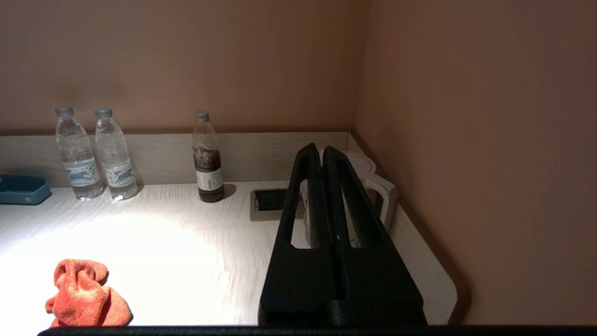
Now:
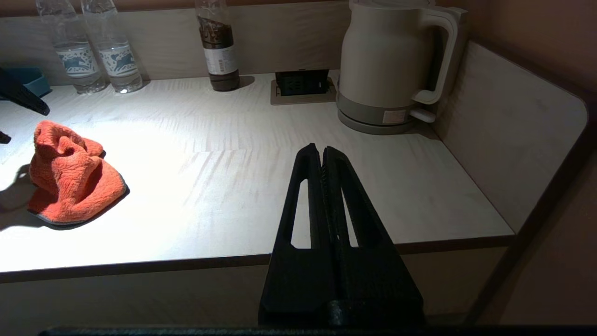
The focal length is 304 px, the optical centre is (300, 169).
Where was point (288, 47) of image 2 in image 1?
[266, 163]
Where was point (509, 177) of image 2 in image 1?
[425, 313]
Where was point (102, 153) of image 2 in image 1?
[107, 274]
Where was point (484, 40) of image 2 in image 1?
[408, 206]
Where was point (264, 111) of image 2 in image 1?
[244, 227]
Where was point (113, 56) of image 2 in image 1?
[116, 172]
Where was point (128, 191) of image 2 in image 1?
[132, 317]
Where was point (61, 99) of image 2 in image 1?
[62, 205]
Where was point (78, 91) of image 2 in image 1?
[77, 195]
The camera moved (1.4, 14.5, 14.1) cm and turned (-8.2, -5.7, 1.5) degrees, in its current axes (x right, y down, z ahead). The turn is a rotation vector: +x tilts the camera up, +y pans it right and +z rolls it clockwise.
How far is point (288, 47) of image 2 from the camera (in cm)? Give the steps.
Match in image 1: (266, 163)
Lens distortion: small
With the camera's turn undone = (266, 163) rotated by (8.2, 5.7, -1.5) degrees = (295, 120)
Parallax in y = 120 - 47 = 73 px
Pixels from centre = 120 - 169 = -49 px
Depth = (focal length × move down - pixels from centre × move ahead) / parallax = (304 × 14.5 - (-49) × 14.1) / 73 = (4408 - (-690.9)) / 73 = 5098.9 / 73 = 69.8 cm
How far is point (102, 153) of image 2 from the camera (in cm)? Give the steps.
Match in image 1: (107, 274)
Lens distortion: small
With the camera's turn undone = (107, 274) rotated by (8.2, 5.7, -1.5) degrees = (155, 227)
Parallax in y = 227 - 153 = 74 px
Pixels from centre = 227 - 169 = 58 px
Depth = (focal length × move down - pixels from centre × move ahead) / parallax = (304 × 14.5 - 58 × 14.1) / 74 = (4408 - 817.8) / 74 = 3590.2 / 74 = 48.5 cm
